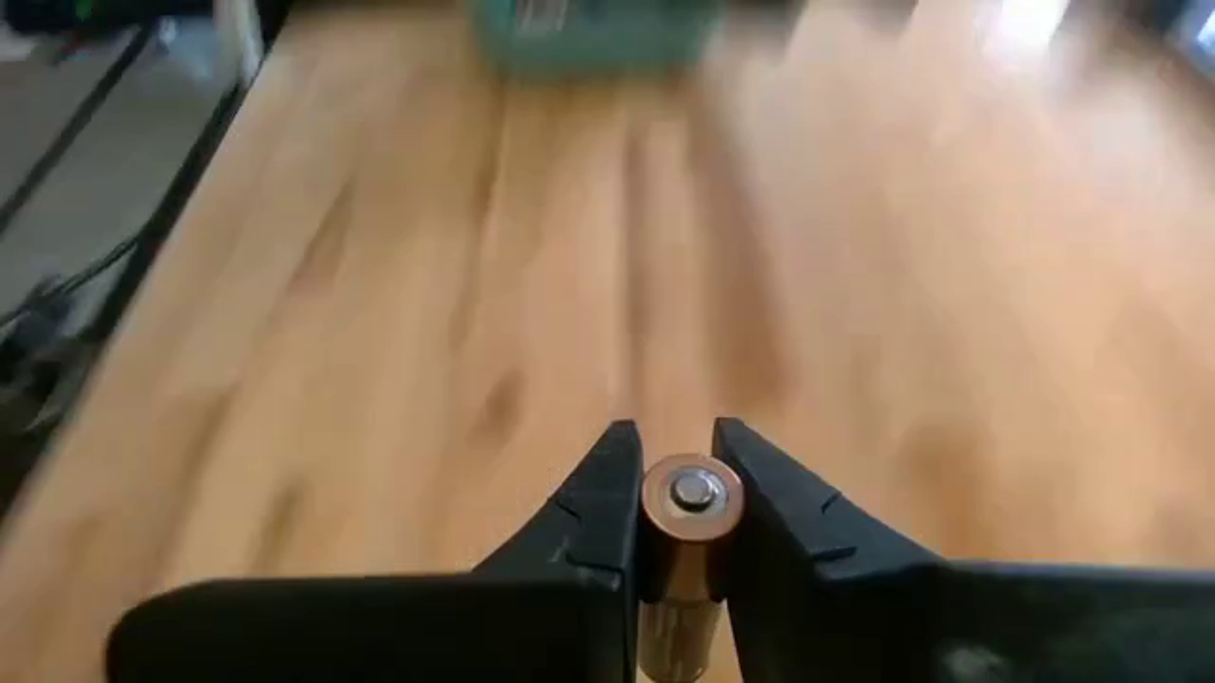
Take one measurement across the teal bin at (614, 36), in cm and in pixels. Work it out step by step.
Physical size ≈ 16.7 cm
Opposite edges: (479, 38), (705, 38)
Size in pixels = 705 - 479 = 226 px
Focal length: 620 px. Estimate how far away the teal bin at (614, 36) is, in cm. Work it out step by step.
Depth = focal length * physical size / size in pixels = 620 * 16.7 / 226 = 45.8 cm
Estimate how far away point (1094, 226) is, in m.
0.359
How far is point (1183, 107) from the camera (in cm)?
40.8
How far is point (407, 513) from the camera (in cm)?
29.6
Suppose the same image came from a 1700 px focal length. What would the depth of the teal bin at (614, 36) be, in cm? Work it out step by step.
Depth = focal length * physical size / size in pixels = 1700 * 16.7 / 226 = 125.6 cm
